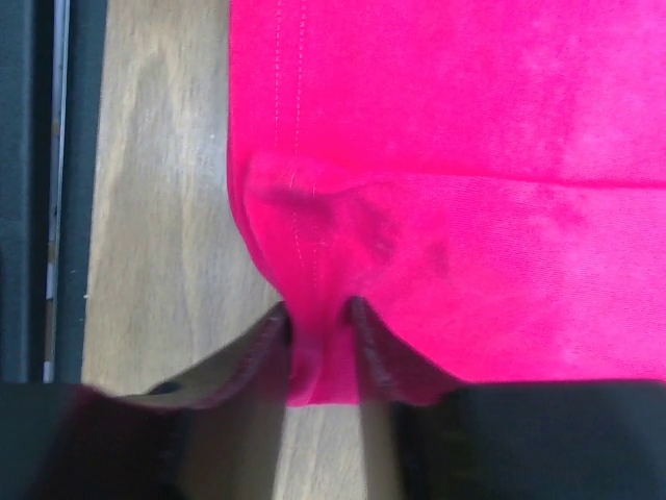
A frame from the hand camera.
est. distance the wooden table @ <156, 207> to the black strip @ <26, 156>: 1.8 inches
point-to-point distance the surface at <242, 207>–the red t-shirt @ <468, 156>: 3.0 inches
camera range to the wooden table @ <156, 207>: 5.5 inches
the black strip @ <26, 156> depth (from camera): 5.4 inches
distance from the surface at <103, 384> to the surface at <81, 156>: 3.4 inches
the surface at <544, 169> distance from the surface at <249, 351>: 4.3 inches
the red t-shirt @ <468, 156> camera range: 5.3 inches
direct distance the surface at <640, 121>–the surface at <593, 55>: 1.1 inches
